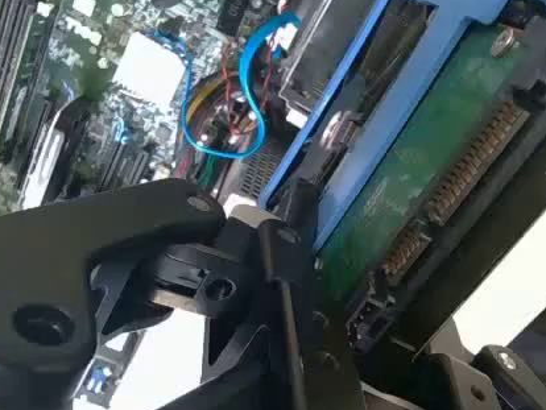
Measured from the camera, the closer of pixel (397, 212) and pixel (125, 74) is pixel (397, 212).
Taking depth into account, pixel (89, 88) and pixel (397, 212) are 373 millimetres apart.
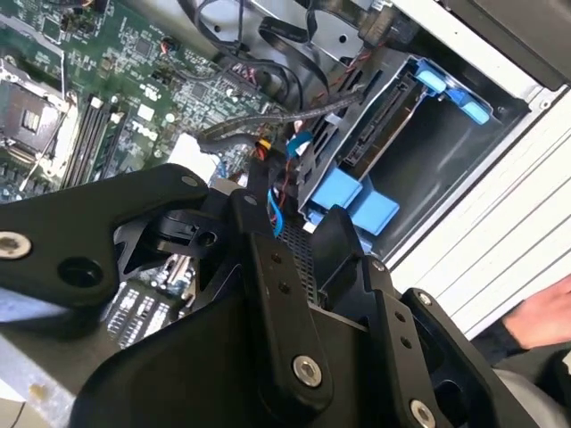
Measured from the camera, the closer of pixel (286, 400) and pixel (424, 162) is pixel (286, 400).
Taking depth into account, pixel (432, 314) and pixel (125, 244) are 93 millimetres apart.
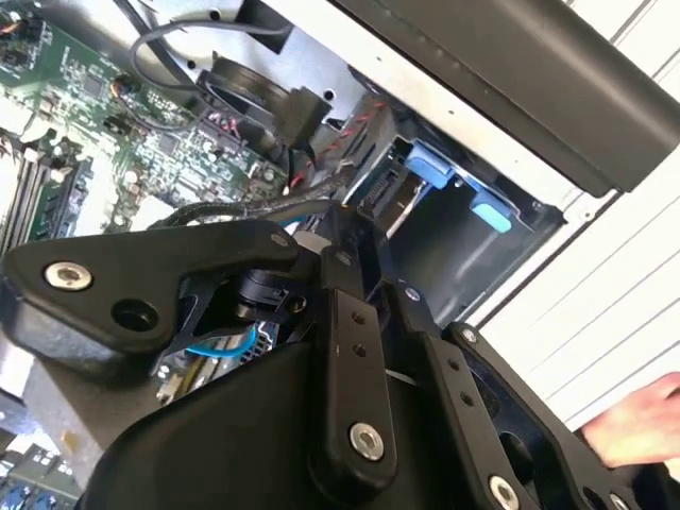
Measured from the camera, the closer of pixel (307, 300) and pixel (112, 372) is pixel (112, 372).
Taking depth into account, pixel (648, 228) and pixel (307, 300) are 317 millimetres apart.
